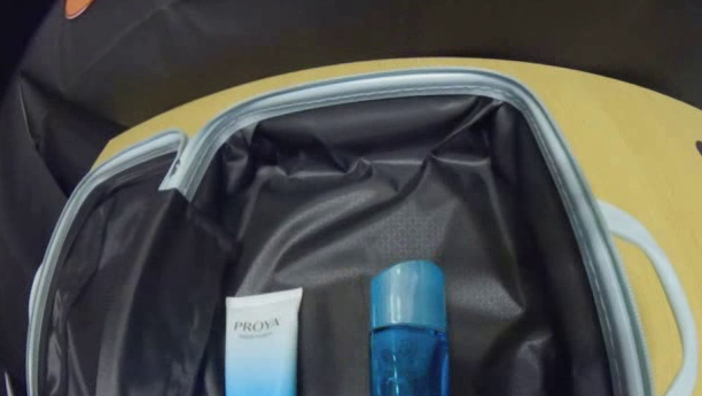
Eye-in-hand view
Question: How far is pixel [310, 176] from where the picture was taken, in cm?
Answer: 32.0cm

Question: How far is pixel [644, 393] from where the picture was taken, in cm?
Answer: 9.7cm

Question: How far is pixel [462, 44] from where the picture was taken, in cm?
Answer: 50.2cm

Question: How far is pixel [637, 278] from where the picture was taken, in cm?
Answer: 21.7cm

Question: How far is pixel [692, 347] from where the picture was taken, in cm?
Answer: 16.5cm

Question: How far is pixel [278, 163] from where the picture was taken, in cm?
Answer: 33.0cm

